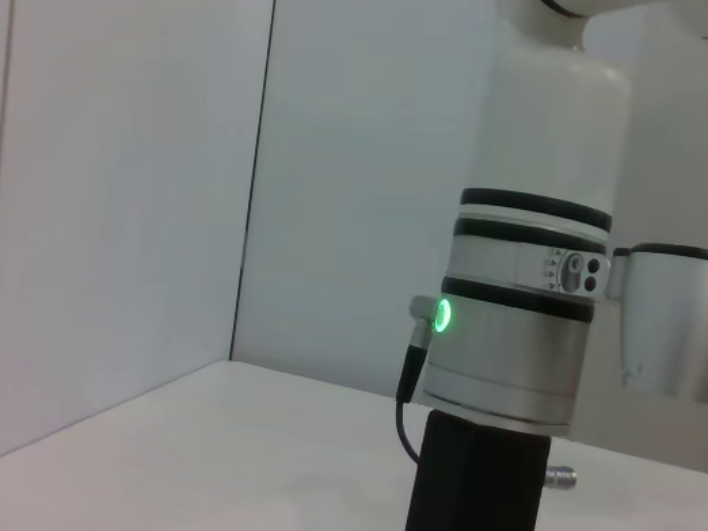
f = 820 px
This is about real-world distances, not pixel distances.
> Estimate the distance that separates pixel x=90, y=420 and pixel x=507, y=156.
Approximately 51.2 centimetres.
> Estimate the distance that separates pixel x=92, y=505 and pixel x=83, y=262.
Approximately 19.0 centimetres.
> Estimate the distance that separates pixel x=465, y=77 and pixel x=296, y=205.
Approximately 23.0 centimetres.
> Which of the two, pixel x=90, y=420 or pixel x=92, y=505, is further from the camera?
Pixel x=90, y=420 is farther.
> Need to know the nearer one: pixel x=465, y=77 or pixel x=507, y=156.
Pixel x=507, y=156 is closer.
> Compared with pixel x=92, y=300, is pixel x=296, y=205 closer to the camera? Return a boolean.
False
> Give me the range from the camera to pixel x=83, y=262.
Approximately 65.5 centimetres.
